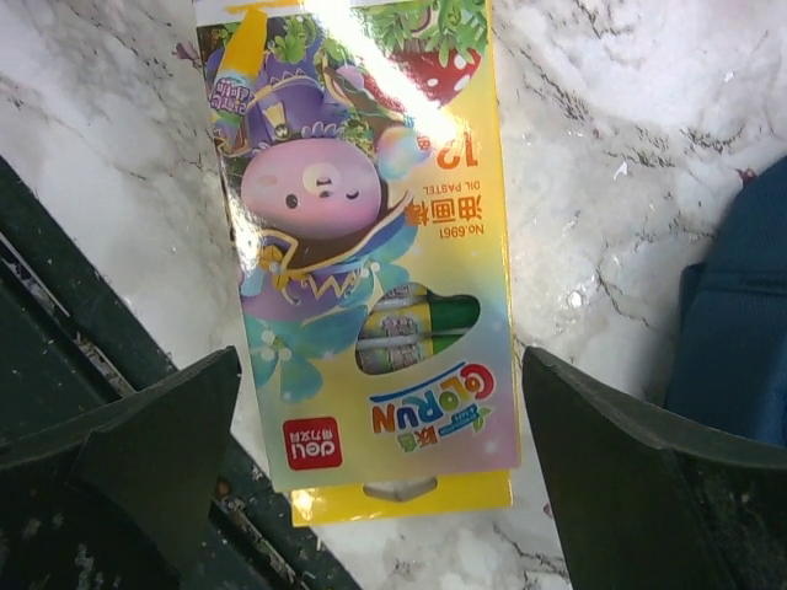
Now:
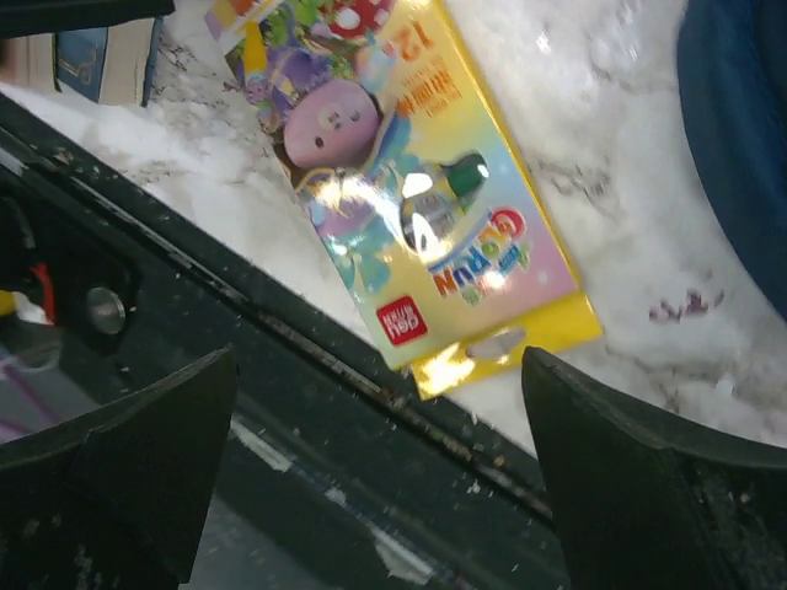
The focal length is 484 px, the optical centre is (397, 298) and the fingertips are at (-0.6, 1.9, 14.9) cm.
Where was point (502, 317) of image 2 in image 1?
[430, 471]
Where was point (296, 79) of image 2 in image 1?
[293, 113]
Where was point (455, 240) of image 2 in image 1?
[413, 377]
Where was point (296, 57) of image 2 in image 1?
[305, 87]
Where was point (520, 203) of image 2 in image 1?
[497, 366]
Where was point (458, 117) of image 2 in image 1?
[470, 252]
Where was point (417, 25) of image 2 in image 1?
[468, 136]
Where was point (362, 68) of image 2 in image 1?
[384, 146]
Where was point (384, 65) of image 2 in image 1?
[412, 157]
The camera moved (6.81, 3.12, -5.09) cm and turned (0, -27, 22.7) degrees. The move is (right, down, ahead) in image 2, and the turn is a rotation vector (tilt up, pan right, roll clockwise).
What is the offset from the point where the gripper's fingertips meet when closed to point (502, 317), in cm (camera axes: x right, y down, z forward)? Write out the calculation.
Match in image 1: (430, 471)
Lens distortion: small
Without the rotation = (430, 471) rotated by (0, 27, -22.7) degrees = (765, 423)
Disparity in x = 765 − 502 = 263 px
Pixels from centre = 765 − 397 = 368 px
Depth = (focal length × move right − pixels from centre × move ahead) ÷ disparity = (484 × 6.81 − 368 × (-5.09)) ÷ 263 = (3296.04 − (-1873.12)) ÷ 263 = 5169.16 ÷ 263 = 19.7 cm
Right of the camera = (x − centre x) × depth ÷ focal length = (502 − 397) × 19.7 ÷ 484 = 4.3 cm
Down from the camera = (y − centre y) × depth ÷ focal length = (317 − 298) × 19.7 ÷ 484 = 0.8 cm
Offset = (right, down, depth) − fingertips = (4.3, 0.8, 19.7) − (-0.6, 1.9, 14.9) = (4.9, -1.1, 4.8) cm
If I closed now, would that point be between the fingertips? no
